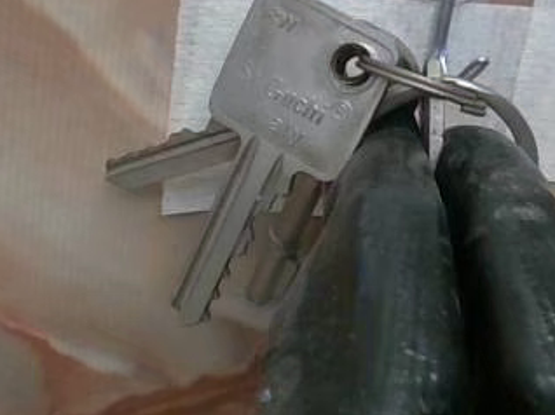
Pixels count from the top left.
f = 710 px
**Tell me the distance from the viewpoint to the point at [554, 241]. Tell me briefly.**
I'd estimate 6.5 cm.

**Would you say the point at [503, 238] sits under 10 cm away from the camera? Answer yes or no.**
Yes.

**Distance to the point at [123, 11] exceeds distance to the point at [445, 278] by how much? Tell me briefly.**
Depth difference is 4.8 cm.

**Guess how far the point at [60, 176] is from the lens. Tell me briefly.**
Close to 12.4 cm.

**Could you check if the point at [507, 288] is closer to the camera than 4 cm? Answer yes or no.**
No.

